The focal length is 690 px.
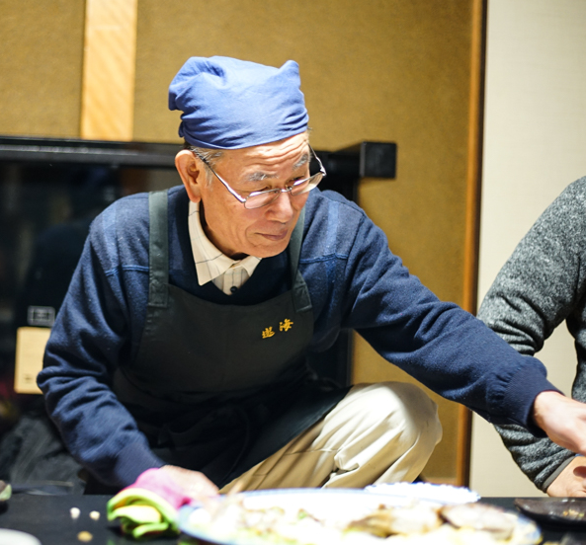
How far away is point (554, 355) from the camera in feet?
6.52

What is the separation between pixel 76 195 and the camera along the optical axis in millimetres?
2079

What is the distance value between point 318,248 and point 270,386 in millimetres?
336

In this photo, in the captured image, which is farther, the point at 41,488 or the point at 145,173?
the point at 145,173

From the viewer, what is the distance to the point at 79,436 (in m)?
1.08

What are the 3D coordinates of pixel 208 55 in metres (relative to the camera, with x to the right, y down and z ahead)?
(-0.27, -0.69, 2.20)

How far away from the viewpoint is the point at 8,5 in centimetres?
213

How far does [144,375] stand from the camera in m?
1.39

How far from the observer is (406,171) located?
2.32 metres

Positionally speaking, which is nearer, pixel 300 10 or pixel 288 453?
pixel 288 453

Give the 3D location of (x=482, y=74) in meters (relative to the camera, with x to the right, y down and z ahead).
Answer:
(0.55, -0.57, 2.00)

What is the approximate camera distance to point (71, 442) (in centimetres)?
110

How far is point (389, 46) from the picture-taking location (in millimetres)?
2296

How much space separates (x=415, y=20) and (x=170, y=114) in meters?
0.87

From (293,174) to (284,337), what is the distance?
1.16ft

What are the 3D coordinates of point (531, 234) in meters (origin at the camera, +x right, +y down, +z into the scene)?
(0.48, -0.08, 1.40)

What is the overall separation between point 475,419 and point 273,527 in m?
1.47

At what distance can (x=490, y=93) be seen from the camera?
1.99 meters

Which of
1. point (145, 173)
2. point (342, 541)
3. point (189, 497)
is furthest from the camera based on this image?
point (145, 173)

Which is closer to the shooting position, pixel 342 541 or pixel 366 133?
pixel 342 541

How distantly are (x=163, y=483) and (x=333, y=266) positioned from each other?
0.65 meters

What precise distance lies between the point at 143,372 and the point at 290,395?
33cm

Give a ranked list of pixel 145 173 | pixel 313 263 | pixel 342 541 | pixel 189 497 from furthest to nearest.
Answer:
pixel 145 173
pixel 313 263
pixel 189 497
pixel 342 541
